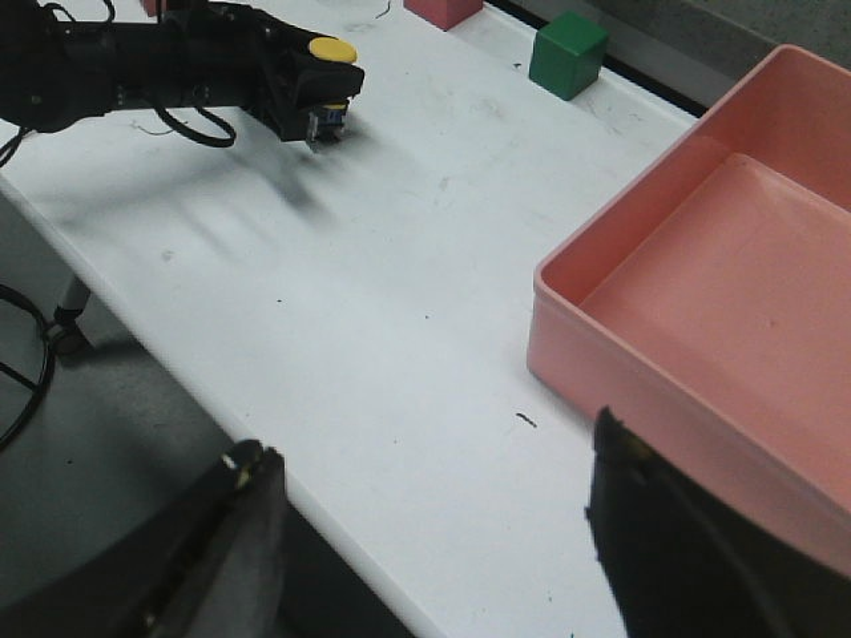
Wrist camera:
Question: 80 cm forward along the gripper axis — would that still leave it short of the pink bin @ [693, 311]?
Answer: No.

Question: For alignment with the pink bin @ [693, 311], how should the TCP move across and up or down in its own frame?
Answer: Right 19.0 cm; down 10.1 cm.

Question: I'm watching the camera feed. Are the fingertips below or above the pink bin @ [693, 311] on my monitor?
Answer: Below.

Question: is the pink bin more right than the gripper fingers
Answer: Yes.

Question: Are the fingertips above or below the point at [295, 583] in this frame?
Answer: Above.

